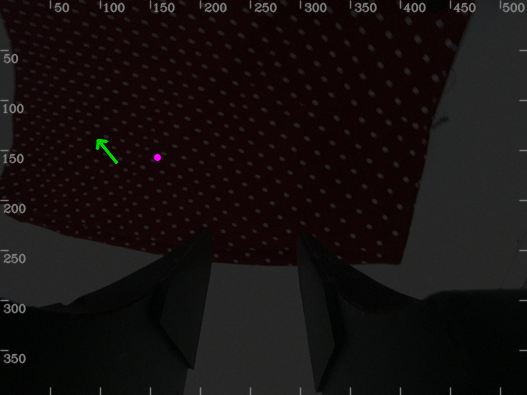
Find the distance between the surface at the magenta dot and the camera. Seen from the camera, the surface at the magenta dot lies at a depth of 27.8 centimeters.
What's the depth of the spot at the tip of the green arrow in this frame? The spot at the tip of the green arrow has a depth from the camera of 30.0 centimeters.
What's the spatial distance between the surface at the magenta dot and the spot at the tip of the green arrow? The surface at the magenta dot and the spot at the tip of the green arrow are 7.1 centimeters apart.
